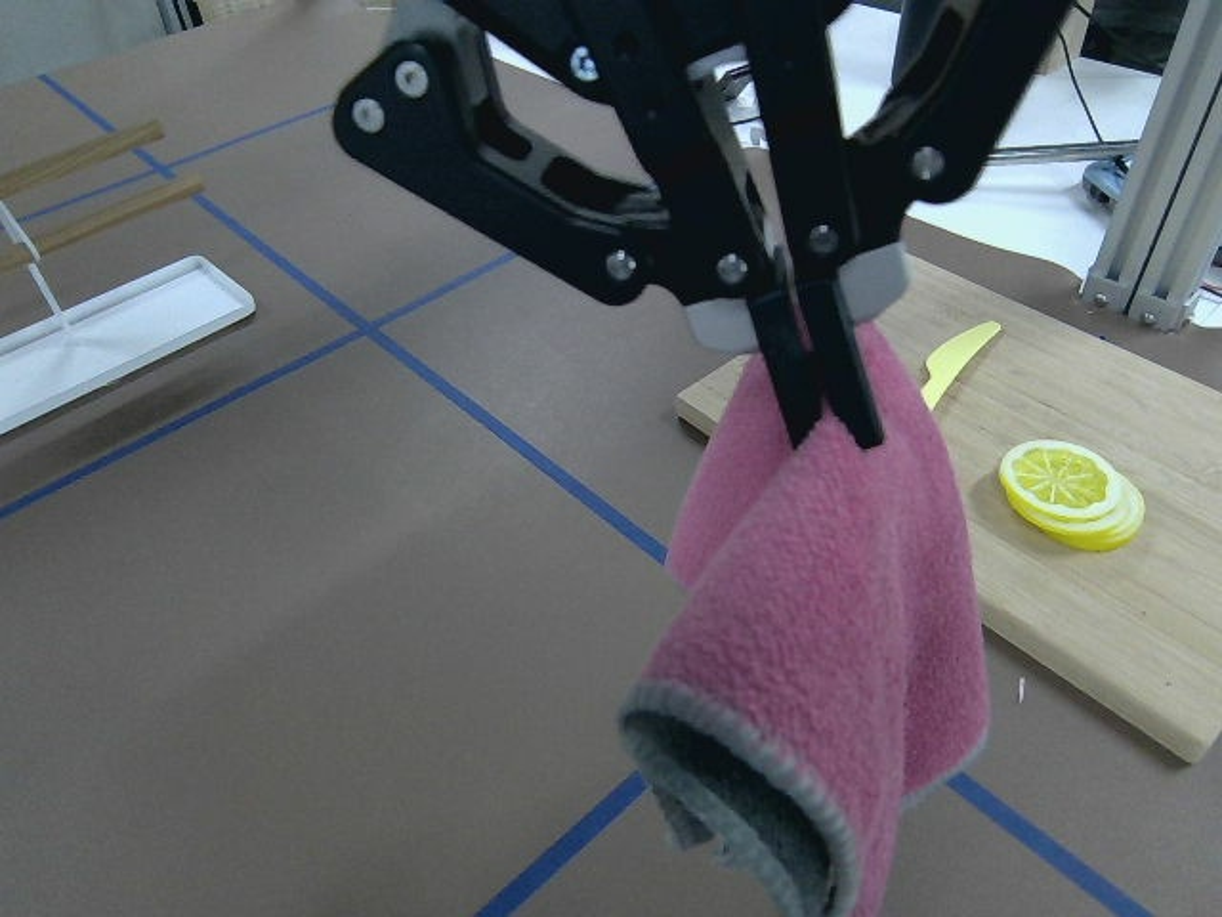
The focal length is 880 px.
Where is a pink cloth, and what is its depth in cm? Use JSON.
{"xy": [821, 654], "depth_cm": 15.9}
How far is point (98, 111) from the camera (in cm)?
101.8
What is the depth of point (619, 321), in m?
0.652
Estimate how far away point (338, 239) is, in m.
0.768
